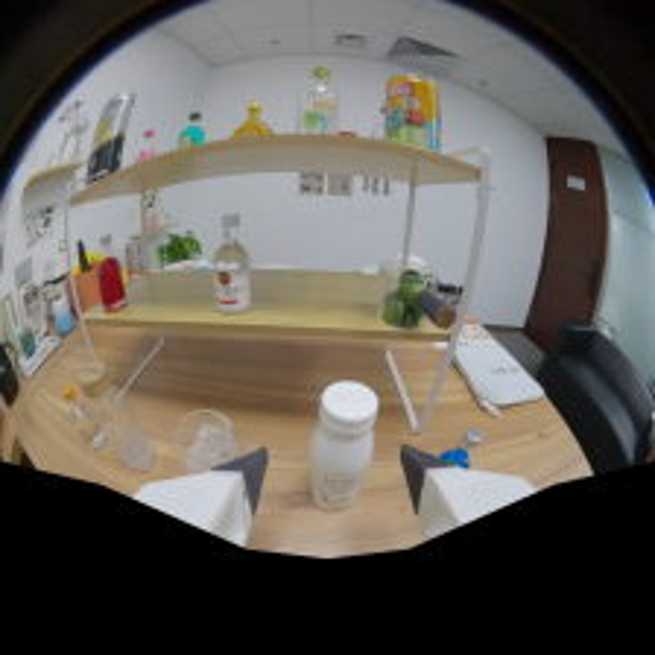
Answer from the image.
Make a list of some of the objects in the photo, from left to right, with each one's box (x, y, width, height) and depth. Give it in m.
wooden two-tier shelf: [70, 135, 421, 298]; 0.283 m
glass jar: [105, 386, 50, 85]; 0.193 m
clear glass bowl: [173, 409, 73, 65]; 0.224 m
clear glass liquor bottle: [213, 213, 38, 100]; 0.225 m
white plastic bottle: [310, 380, 67, 132]; 0.161 m
glass jar: [377, 254, 59, 74]; 0.242 m
blue plastic object: [439, 447, 32, 21]; 0.211 m

